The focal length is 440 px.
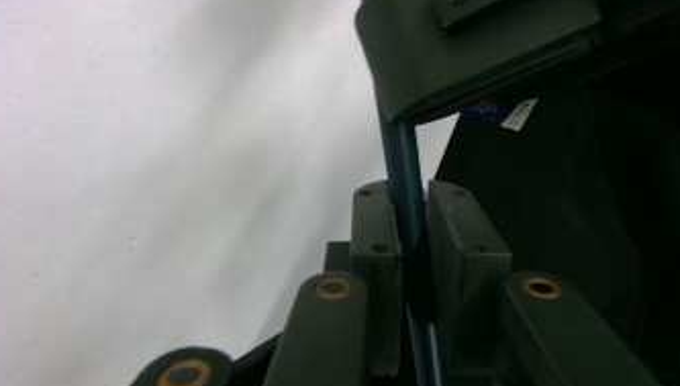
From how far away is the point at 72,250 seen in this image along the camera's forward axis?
0.109 meters

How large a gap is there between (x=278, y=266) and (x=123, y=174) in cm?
5.0

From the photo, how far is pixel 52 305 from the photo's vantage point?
10.4cm

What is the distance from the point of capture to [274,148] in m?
0.144

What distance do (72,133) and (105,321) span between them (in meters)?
0.047

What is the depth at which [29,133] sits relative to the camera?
0.108 metres

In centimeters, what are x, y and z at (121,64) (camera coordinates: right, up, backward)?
(-5.8, 3.5, -12.2)

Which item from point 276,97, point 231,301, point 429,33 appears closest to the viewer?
point 429,33

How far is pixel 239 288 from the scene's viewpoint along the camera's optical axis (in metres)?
0.129

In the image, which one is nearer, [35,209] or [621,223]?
[35,209]

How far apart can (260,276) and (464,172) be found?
10.7 centimetres

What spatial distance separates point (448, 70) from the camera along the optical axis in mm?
70

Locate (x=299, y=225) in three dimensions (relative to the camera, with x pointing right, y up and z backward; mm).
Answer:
(-13, -11, -144)

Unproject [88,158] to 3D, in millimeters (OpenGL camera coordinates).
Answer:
(-62, 9, -114)

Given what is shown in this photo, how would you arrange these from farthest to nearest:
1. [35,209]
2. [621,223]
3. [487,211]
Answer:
1. [621,223]
2. [487,211]
3. [35,209]

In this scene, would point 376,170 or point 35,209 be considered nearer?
point 35,209

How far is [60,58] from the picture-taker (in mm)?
114

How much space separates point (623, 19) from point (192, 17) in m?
0.115

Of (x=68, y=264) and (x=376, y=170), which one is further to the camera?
(x=376, y=170)

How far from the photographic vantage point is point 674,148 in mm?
296

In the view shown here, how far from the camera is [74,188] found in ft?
0.364

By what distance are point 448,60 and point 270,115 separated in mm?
86

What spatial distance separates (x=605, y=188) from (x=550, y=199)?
0.235 ft
